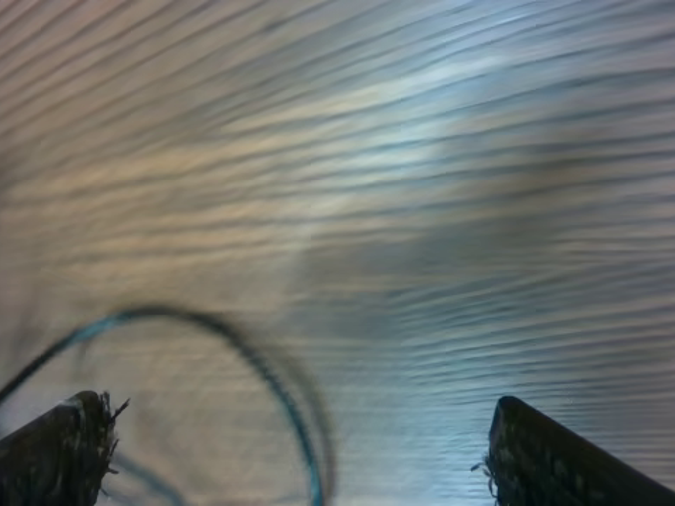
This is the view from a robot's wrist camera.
<question>Next: point x=242, y=426 or point x=574, y=406, which is closer to the camera?</question>
<answer>Point x=574, y=406, I think.</answer>
<question>Next: point x=381, y=287 or point x=49, y=165, which is closer to the camera?</question>
<answer>Point x=381, y=287, I think.</answer>
<question>Next: point x=210, y=232 or point x=535, y=212, which is closer to the camera?</question>
<answer>Point x=535, y=212, I think.</answer>
<question>Find the distance between point x=49, y=165 and point x=574, y=406.</question>
<answer>Estimated: 23.8 cm.</answer>
